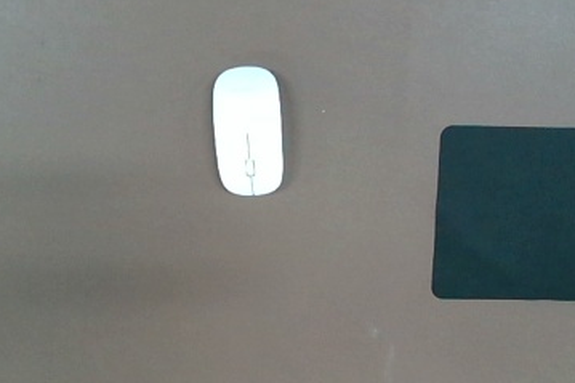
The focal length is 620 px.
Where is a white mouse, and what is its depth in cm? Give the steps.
Location: (245, 93)
Edges: (244, 66), (250, 194)
Size in the image = sqrt((250 - 244)^2 + (194 - 66)^2) = 128 px
True size: about 11.0 cm
Distance from the camera = focal length * true size / size in the image = 620 * 11.0 / 128 = 53.3 cm
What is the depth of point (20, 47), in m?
0.533
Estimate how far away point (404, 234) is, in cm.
56.8
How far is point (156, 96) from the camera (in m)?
0.543
